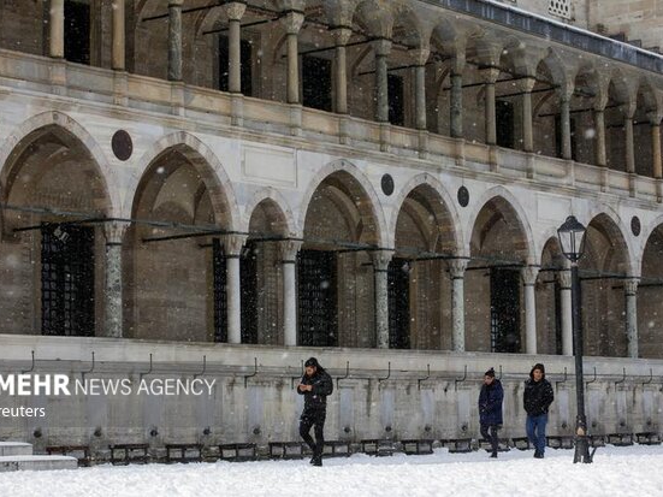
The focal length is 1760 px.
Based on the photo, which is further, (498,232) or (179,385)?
(498,232)

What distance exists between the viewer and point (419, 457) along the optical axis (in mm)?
33597

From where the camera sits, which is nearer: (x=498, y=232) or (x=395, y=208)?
(x=395, y=208)

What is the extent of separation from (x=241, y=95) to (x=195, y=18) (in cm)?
370

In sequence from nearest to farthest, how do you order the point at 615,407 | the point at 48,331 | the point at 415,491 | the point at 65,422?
the point at 415,491 → the point at 65,422 → the point at 48,331 → the point at 615,407

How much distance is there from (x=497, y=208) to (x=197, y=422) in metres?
13.0

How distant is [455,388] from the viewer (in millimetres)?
39661

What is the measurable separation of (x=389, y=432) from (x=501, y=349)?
36.5ft

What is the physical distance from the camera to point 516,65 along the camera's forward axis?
43.5 metres

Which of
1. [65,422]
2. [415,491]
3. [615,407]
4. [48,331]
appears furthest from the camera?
[615,407]

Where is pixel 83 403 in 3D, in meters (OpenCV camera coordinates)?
(-4.27, 2.67, 30.35)

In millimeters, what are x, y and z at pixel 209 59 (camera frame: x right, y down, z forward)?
(-2694, -4187, 39058)

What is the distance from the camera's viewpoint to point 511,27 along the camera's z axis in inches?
1661

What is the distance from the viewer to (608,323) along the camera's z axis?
50.6 m

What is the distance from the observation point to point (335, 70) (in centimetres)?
4134

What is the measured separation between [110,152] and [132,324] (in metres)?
5.52

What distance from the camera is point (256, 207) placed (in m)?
40.2

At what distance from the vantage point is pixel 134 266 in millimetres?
37087

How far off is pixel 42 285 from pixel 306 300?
8396 millimetres

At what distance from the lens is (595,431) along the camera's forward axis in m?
43.3

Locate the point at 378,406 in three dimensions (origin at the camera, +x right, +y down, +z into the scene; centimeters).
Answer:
(99, 332, 3713)

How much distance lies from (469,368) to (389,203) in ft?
14.1

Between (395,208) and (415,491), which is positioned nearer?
(415,491)
